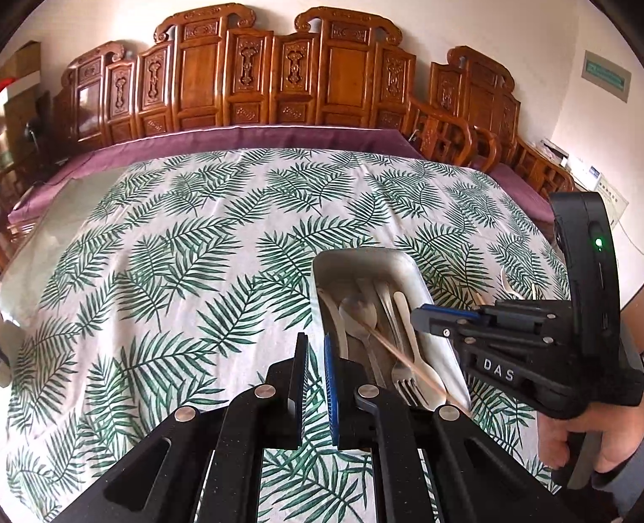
- sensor-to-point at 340,174 distance (millimetres): 536
- the point at 247,223 observed depth (millimetres): 392
- the point at 259,424 depth from viewpoint (millimetres): 63
- deeper of the point at 527,387 and the point at 401,110: point at 401,110
- nearest pick (the point at 164,374, the point at 504,106): point at 164,374
